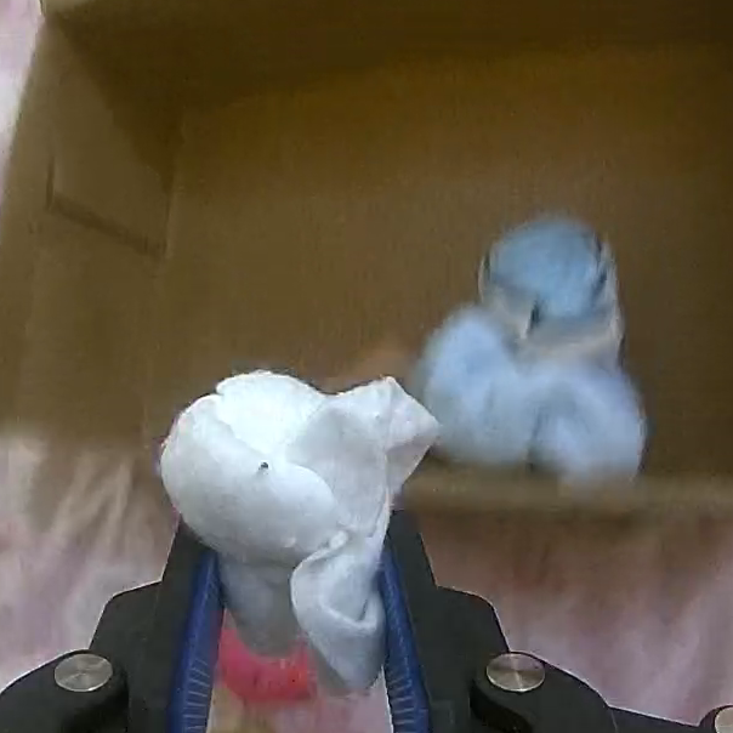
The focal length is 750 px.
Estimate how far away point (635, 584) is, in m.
0.220
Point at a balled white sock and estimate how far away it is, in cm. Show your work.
Location: (278, 464)
Edge pixels: (163, 484), (386, 537)
Apparent size = √((386 − 163)² + (537 − 484)²) = 229 px
Actual size ≈ 3.4 cm
Distance from the camera = focal length × actual size ÷ apparent size = 750 × 3.4 ÷ 229 = 11.1 cm
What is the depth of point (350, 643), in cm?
10.0
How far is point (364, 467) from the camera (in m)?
0.110
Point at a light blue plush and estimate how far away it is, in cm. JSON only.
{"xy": [533, 373], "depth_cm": 20.8}
